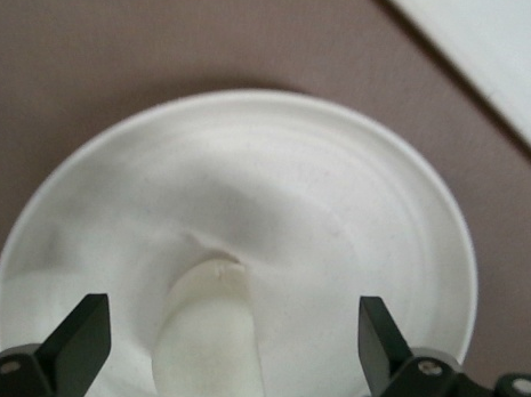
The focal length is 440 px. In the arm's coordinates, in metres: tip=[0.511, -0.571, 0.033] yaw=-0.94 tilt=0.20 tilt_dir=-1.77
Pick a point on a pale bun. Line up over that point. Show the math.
Pale bun: pixel (209, 351)
Spot straight below the gripper: (233, 323)
Offset right in the picture ≈ -0.010 m
Offset up in the picture ≈ 0.001 m
Picture right, in the arm's axes = (cos(yaw), sin(yaw)) = (cos(-0.94), sin(-0.94)) = (0.590, -0.808)
Picture up, in the arm's axes = (-sin(yaw), cos(yaw)) = (0.808, 0.590)
Move = offset right × picture right + offset up × picture up = -0.010 × (0.590, -0.808) + 0.001 × (0.808, 0.590) = (-0.005, 0.009) m
New position = tip + move = (0.511, -0.571) + (-0.005, 0.009) = (0.506, -0.562) m
Length of the move = √((-0.005)² + 0.009²) = 0.010 m
Lined up to begin with (within 0.02 m)? 0.010 < 0.02, so yes
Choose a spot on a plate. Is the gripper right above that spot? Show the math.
Plate: pixel (235, 113)
Spot straight below the gripper: (233, 323)
Offset right in the picture ≈ 0.005 m
Offset up in the picture ≈ 0.076 m
Picture right, in the arm's axes = (cos(yaw), sin(yaw)) = (cos(-0.94), sin(-0.94)) = (0.590, -0.808)
Picture up, in the arm's axes = (-sin(yaw), cos(yaw)) = (0.808, 0.590)
Move = offset right × picture right + offset up × picture up = 0.005 × (0.590, -0.808) + 0.076 × (0.808, 0.590) = (0.064, 0.041) m
New position = tip + move = (0.511, -0.571) + (0.064, 0.041) = (0.575, -0.530) m
Length of the move = √(0.064² + 0.041²) = 0.076 m
Lined up (within 0.02 m)? 0.076 ≥ 0.02, so no
